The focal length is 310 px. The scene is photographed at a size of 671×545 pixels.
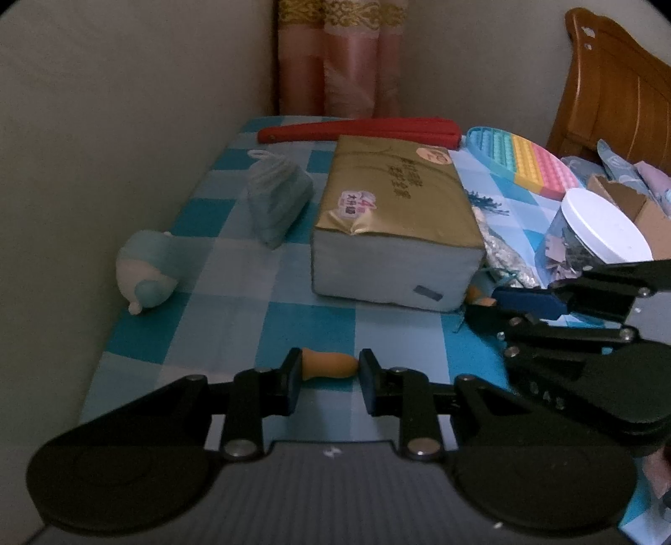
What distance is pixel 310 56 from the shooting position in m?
0.456

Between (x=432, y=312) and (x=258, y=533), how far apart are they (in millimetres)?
176

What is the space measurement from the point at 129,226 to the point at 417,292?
0.201 meters

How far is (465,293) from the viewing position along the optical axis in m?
0.178

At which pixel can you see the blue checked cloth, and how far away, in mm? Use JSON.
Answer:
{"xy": [218, 331], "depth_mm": 177}

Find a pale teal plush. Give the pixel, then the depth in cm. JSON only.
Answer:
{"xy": [147, 268], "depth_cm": 15.9}

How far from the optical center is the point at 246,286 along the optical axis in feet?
0.660

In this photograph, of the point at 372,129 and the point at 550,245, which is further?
the point at 372,129

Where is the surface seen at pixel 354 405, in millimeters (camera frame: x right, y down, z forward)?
(11, 64, 151)

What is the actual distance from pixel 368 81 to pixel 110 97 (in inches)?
16.45

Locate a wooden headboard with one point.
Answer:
(612, 84)

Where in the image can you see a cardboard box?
(641, 210)

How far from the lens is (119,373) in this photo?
0.150 meters

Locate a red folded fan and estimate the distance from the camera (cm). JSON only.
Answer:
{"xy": [356, 128], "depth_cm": 36.5}

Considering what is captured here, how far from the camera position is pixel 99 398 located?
13.6cm

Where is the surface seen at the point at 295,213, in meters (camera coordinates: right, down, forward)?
(-0.029, -0.052, 0.239)

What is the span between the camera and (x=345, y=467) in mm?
52

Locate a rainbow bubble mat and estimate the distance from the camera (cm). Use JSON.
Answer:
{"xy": [528, 164], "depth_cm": 36.1}

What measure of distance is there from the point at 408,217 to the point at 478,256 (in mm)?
44

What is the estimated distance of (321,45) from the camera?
43.5 cm

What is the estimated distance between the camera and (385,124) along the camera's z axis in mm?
372

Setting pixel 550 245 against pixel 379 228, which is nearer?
pixel 379 228

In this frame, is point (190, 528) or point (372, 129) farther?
point (372, 129)
